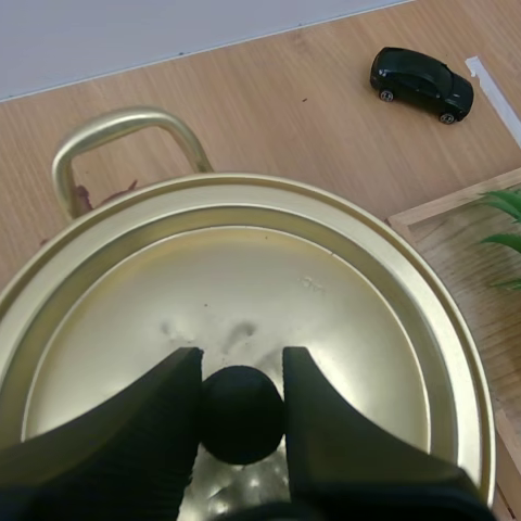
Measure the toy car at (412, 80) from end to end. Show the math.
True size ≈ 6.8 cm
Edges: (371, 65), (472, 102)
Apparent size = √((472 − 371)² + (102 − 65)²) = 108 px
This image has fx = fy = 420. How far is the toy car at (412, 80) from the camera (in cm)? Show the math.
Depth = focal length × true size / apparent size = 420 × 6.8 / 108 = 26.4 cm
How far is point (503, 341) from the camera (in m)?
0.226
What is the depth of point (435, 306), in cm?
15.6
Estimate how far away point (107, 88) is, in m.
0.247
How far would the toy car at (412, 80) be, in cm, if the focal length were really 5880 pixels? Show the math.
Depth = focal length × true size / apparent size = 5880 × 6.8 / 108 = 370.2 cm
